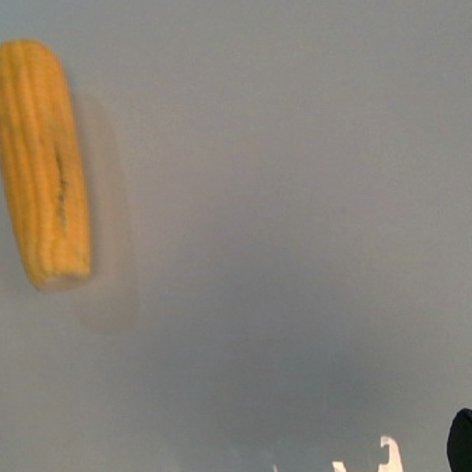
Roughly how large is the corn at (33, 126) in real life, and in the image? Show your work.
Actual span ≈ 15.1 cm
Edges: (18, 39), (62, 287)
Span in pixels = sqrt((62 - 18)^2 + (287 - 39)^2) = 252 px
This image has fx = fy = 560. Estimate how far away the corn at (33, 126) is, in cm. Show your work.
Depth = focal length * actual span / span in pixels = 560 * 15.1 / 252 = 33.6 cm
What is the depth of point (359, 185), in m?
0.335
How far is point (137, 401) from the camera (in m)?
0.338
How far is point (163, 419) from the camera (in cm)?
33.4
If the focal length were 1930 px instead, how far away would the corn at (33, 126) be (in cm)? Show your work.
Depth = focal length * actual span / span in pixels = 1930 * 15.1 / 252 = 115.6 cm
